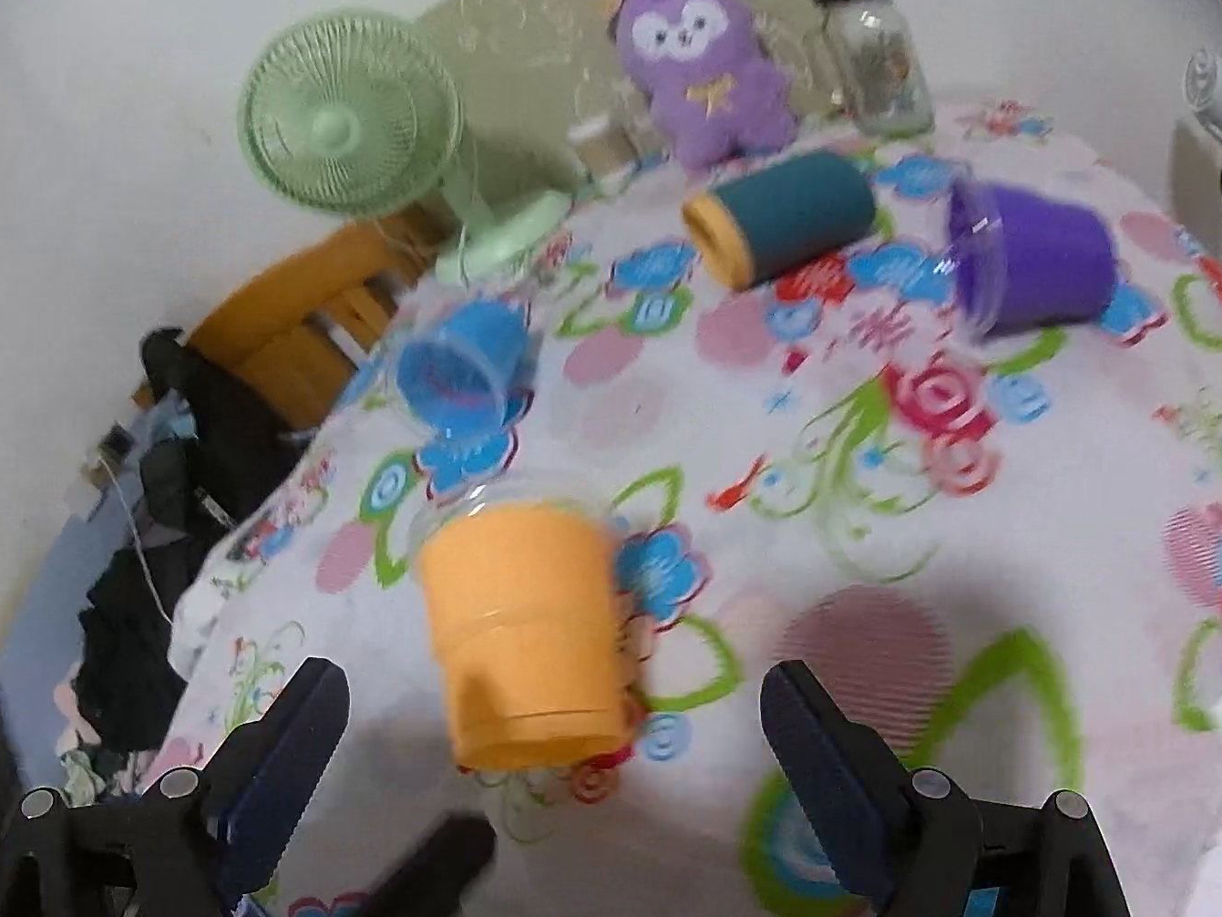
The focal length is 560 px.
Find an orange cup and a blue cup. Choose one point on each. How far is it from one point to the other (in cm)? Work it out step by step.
Orange cup: pixel (514, 578), depth ≈ 16.2 cm
Blue cup: pixel (433, 384), depth ≈ 34.7 cm
Gap across the image ≈ 12.0 cm
Depth gap = 34.7 - 16.2 = 18.5 cm
Distance = sqrt(gap across the image^2 + depth gap^2) = sqrt(12.0^2 + 18.5^2) = 22.1 cm
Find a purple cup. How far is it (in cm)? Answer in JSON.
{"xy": [1001, 261], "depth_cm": 14.3}
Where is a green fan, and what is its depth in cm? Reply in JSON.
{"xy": [353, 121], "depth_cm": 36.9}
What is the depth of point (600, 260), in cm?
41.1
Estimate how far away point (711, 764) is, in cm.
15.5
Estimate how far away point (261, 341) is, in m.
0.857
